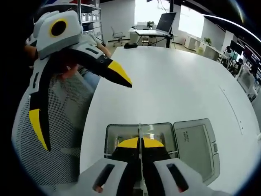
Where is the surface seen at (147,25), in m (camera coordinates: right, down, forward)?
(0.279, -2.117, 1.816)

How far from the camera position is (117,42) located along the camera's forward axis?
3432 millimetres

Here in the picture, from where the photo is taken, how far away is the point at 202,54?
8.202 feet

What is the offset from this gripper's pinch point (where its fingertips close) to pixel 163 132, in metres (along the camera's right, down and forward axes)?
(0.044, 0.016, 0.038)

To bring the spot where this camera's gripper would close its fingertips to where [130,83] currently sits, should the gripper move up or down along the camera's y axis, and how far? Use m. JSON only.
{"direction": "up", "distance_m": 0.079}

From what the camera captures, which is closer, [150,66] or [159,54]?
[150,66]

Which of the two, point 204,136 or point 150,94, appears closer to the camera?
point 204,136

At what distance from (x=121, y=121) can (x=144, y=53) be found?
43.0 centimetres

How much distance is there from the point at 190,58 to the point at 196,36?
4.586m

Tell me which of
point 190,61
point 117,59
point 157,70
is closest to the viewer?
point 157,70

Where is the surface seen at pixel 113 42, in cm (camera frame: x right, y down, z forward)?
(-118.8, -280.4, 350.6)

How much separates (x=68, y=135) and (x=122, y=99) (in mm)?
182

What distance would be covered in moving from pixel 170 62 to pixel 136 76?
22.8cm

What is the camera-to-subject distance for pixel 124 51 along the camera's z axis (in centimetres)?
48.8

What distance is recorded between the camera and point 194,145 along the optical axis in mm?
130

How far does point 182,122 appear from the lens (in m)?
0.154

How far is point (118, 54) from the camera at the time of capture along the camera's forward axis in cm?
45.1

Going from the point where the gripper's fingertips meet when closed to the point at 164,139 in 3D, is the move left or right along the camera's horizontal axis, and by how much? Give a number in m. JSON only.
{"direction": "right", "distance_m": 0.047}

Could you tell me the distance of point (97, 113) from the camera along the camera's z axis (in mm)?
207

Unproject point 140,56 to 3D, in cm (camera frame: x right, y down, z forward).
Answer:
(1.9, -22.8, 42.8)

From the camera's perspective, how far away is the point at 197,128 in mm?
152

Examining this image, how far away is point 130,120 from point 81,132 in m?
0.143

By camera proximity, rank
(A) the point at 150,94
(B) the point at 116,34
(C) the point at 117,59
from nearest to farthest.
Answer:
(A) the point at 150,94, (C) the point at 117,59, (B) the point at 116,34

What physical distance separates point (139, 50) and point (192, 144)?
1.865 feet

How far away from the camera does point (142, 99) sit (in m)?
0.240

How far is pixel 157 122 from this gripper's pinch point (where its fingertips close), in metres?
0.076

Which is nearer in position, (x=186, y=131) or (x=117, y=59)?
(x=186, y=131)
